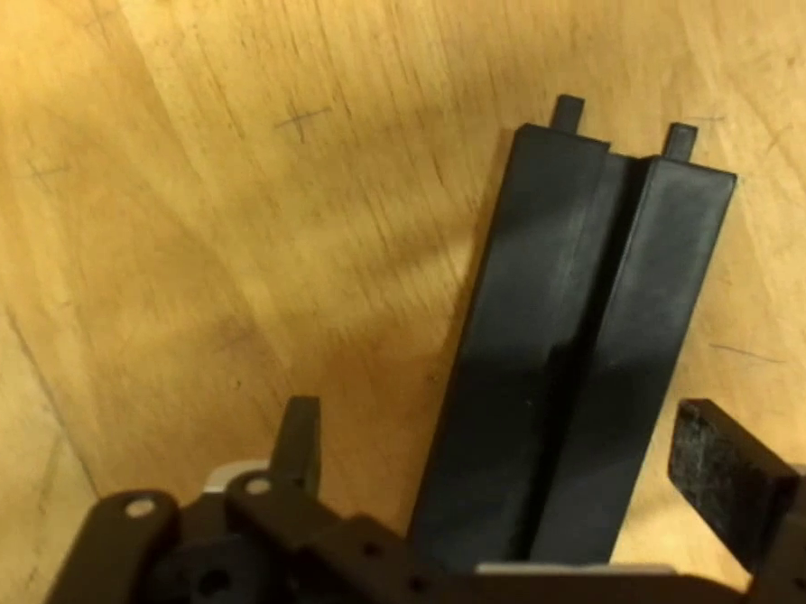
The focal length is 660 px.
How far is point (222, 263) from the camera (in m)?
0.21
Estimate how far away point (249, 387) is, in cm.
22.0
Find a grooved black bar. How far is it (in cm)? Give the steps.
Position in the image: (609, 421)
Edges: (590, 353), (669, 379)
Size in the image = √((669 - 590)² + (379 - 353)²) = 83 px
Real size ≈ 2.6 cm
Depth = focal length · real size / size in the image = 660 · 2.6 / 83 = 20.7 cm
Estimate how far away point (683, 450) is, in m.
0.15
